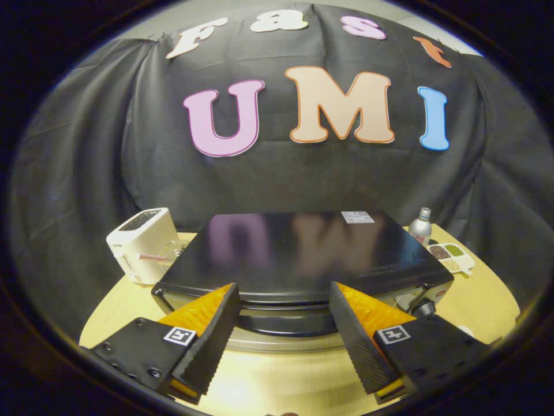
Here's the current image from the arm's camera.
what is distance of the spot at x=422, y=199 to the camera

57.6 centimeters

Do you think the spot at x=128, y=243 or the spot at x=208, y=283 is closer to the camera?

the spot at x=208, y=283

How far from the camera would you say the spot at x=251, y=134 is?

55.6 centimeters

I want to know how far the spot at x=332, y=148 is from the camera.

54.6 centimeters

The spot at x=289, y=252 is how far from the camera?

21.1 centimeters

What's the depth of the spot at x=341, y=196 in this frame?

60.9 centimeters

